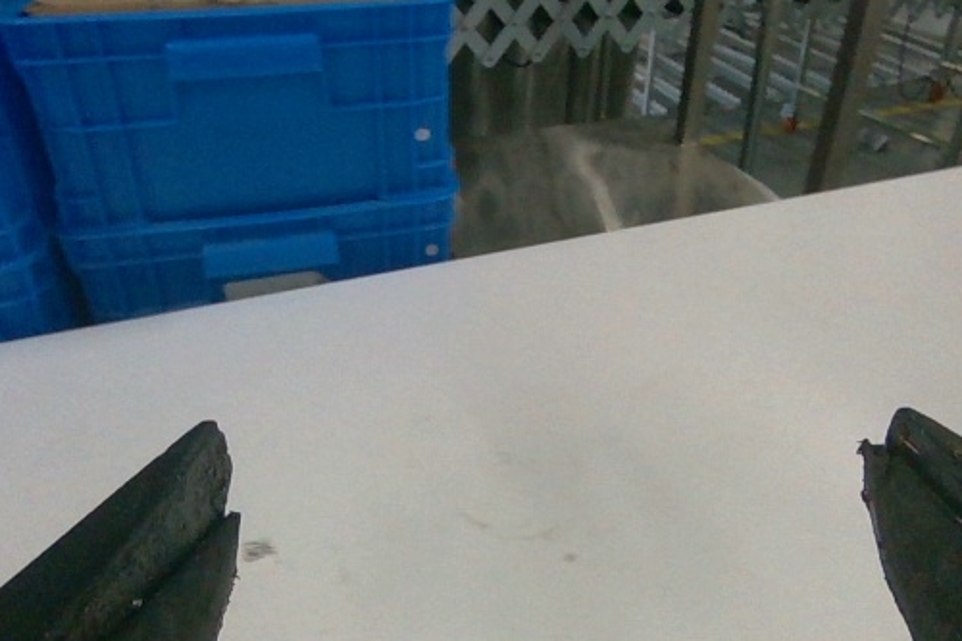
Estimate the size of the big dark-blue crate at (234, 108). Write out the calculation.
Real span: about 29.3 cm
Edge pixels: (40, 123), (447, 92)
Apparent span = sqrt((447 - 40)^2 + (123 - 92)^2) = 408 px
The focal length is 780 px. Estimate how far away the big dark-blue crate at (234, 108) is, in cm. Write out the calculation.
Depth = focal length * real span / apparent span = 780 * 29.3 / 408 = 56.0 cm
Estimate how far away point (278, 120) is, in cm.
58.6
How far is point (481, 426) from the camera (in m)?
0.485
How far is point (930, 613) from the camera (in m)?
0.085
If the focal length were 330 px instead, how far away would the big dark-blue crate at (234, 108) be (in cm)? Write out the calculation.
Depth = focal length * real span / apparent span = 330 * 29.3 / 408 = 23.7 cm
